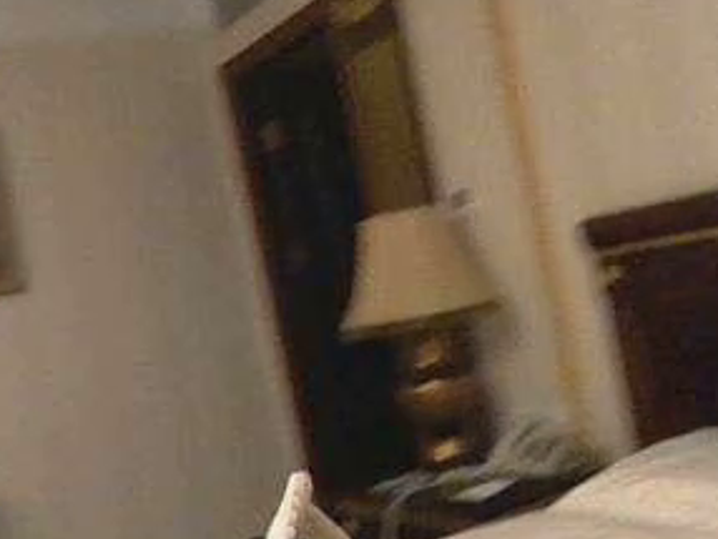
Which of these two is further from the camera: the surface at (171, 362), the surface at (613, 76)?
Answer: the surface at (171, 362)
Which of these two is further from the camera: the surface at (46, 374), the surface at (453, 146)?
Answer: the surface at (46, 374)
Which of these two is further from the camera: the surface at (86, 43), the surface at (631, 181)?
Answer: the surface at (86, 43)
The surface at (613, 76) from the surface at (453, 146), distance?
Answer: 0.61 m
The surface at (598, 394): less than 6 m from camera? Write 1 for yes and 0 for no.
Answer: 1
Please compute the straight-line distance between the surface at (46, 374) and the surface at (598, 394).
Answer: 1.98 m
